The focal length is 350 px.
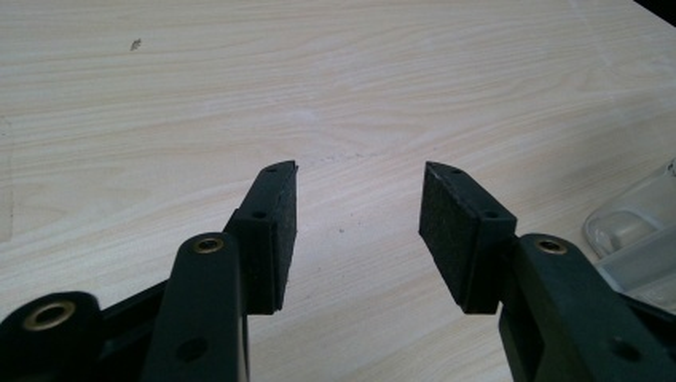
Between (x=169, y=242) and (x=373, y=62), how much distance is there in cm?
22.7

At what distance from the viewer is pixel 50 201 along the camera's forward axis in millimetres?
187

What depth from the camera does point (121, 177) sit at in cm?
20.3

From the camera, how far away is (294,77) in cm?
28.1

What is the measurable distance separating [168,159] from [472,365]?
8.28 inches

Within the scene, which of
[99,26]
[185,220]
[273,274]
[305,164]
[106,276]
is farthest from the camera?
[99,26]

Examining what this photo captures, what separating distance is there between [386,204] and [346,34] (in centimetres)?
19.3

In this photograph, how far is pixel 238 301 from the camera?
6.1 centimetres

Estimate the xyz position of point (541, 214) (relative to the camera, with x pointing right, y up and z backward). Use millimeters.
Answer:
(145, -16, -245)

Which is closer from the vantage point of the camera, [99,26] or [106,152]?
[106,152]

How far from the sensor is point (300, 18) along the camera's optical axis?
1.087ft

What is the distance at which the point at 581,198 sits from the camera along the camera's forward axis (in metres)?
0.261

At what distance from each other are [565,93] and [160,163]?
0.368 m

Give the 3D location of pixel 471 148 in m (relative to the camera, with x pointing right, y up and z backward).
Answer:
(0.104, 0.033, -0.270)

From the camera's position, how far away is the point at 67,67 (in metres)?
0.244

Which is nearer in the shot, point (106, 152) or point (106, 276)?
point (106, 276)

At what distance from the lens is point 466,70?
0.331 m

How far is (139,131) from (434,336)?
0.715 ft

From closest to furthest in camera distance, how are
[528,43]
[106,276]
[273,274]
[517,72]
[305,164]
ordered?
[273,274] < [106,276] < [305,164] < [517,72] < [528,43]

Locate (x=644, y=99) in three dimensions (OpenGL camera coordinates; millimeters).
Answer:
(324, 97, -363)

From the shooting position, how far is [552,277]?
0.063 metres

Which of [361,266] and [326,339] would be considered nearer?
[326,339]

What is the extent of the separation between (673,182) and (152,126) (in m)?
0.310
